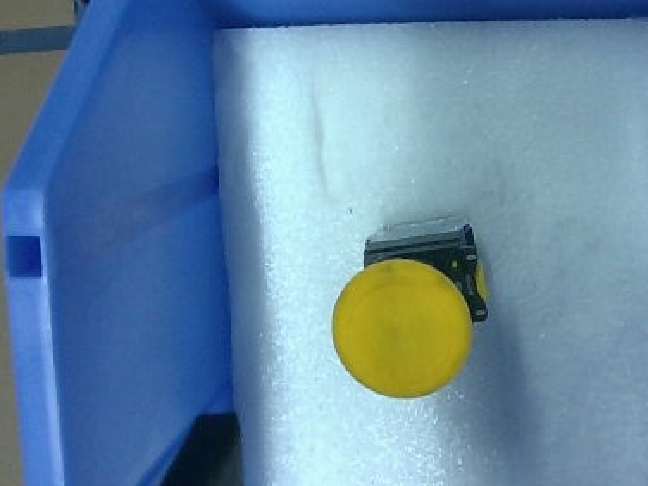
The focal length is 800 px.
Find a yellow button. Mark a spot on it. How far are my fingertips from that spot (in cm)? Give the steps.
Where the fingertips would meet: pixel (478, 431), depth: about 16.0 cm
Yellow button: pixel (402, 326), depth: about 21.4 cm
Forward = object depth - fingertip depth = 21.4 - 16.0 = 5.4 cm
Right of the fingertips: about -1.6 cm
Down from the fingertips: about -0.9 cm
Total distance = sqrt(forward^2 + right^2 + down^2) = sqrt(5.4^2 + (-1.6)^2 + (-0.9)^2) = 5.7 cm
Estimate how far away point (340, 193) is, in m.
0.290
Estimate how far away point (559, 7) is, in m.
0.278
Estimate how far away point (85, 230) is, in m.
0.210
